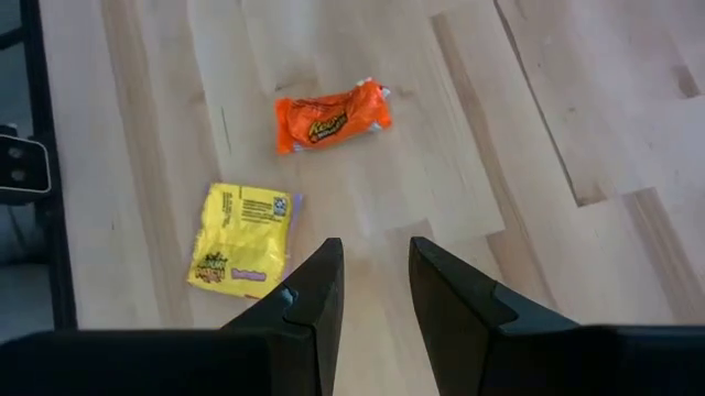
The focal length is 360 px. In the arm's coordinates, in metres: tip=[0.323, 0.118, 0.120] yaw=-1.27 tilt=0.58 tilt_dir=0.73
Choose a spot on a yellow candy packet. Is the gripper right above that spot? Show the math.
Yellow candy packet: pixel (248, 218)
Spot straight below the gripper: (419, 256)
Offset right in the image ≈ -0.116 m
Offset up in the image ≈ 0.025 m
Image right, in the arm's axes = (cos(yaw), sin(yaw)) = (cos(-1.27), sin(-1.27)) = (0.296, -0.955)
Image up, in the arm's axes = (-sin(yaw), cos(yaw)) = (0.955, 0.296)
Move = offset right · image right + offset up · image up = -0.116 · (0.296, -0.955) + 0.025 · (0.955, 0.296) = (-0.010, 0.118) m
New position = tip + move = (0.323, 0.118) + (-0.010, 0.118) = (0.313, 0.236) m
Distance to move = √((-0.010)² + 0.118²) = 0.118 m
Lined up (within 0.02 m)? 0.118 ≥ 0.02, so no
